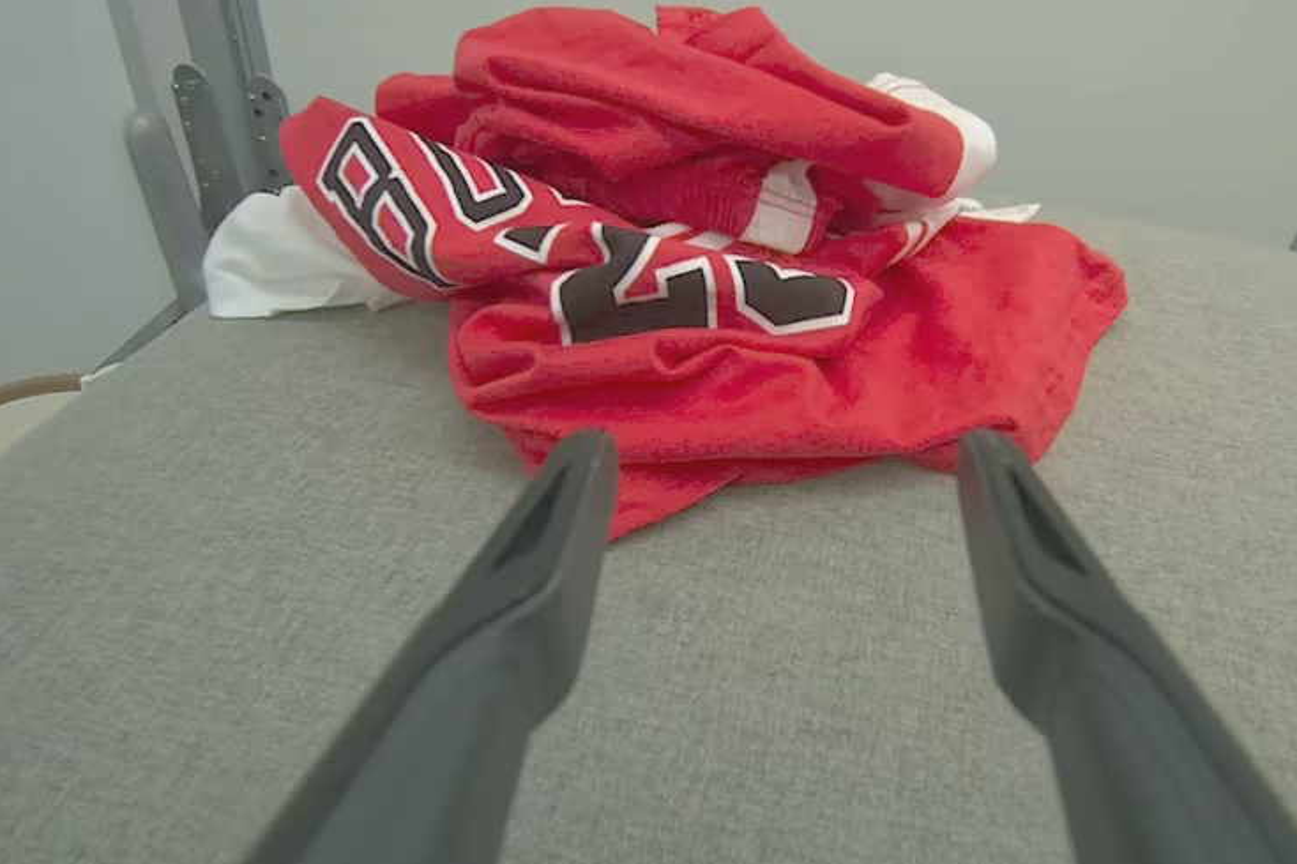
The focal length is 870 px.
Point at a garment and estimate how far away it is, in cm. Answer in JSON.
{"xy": [684, 122], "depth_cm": 25.5}
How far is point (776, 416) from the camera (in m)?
0.221
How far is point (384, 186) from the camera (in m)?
0.243
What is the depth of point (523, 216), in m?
0.250
